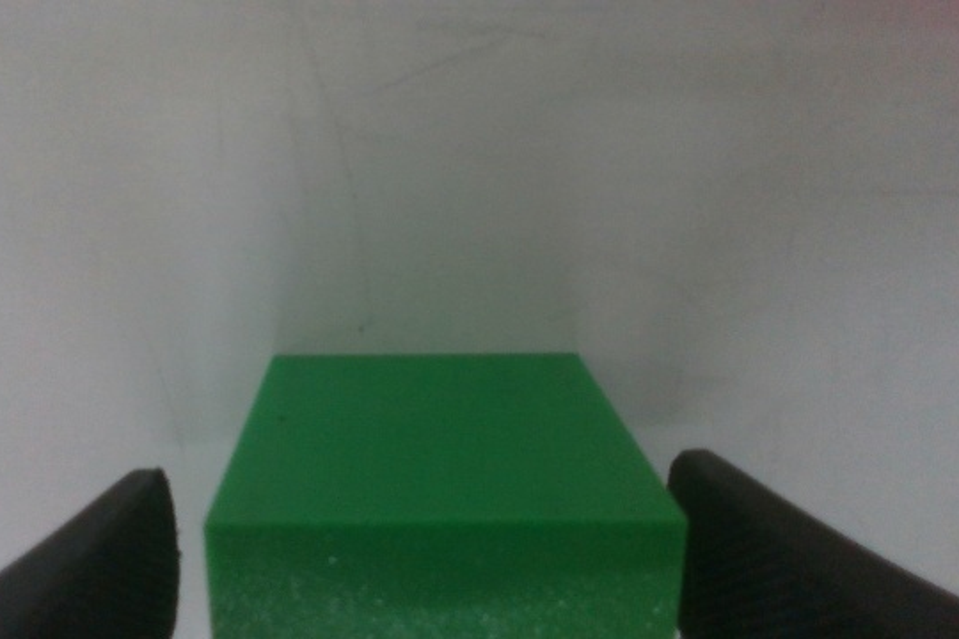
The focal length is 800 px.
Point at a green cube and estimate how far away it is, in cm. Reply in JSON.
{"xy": [446, 464], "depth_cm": 9.9}
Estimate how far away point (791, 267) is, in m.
0.123
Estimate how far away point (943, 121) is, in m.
0.117
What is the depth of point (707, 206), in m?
0.120
